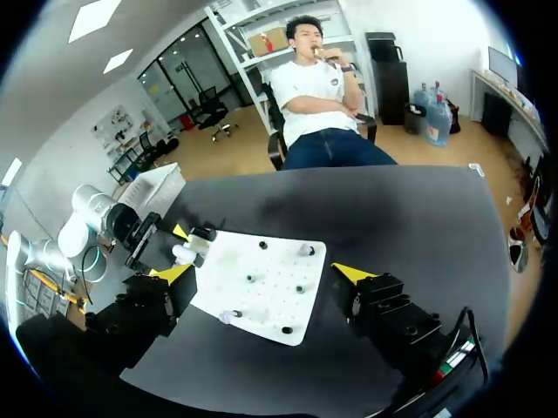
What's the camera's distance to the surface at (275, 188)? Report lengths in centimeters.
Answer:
40.2 centimeters
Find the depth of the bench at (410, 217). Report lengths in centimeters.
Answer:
23.6 centimeters
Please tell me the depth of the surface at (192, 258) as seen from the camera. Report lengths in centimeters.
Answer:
30.0 centimeters
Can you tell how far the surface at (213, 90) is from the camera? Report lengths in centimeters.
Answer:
261.1 centimeters
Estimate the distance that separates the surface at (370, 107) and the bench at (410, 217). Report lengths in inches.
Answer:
75.8 inches
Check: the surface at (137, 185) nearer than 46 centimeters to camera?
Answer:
No
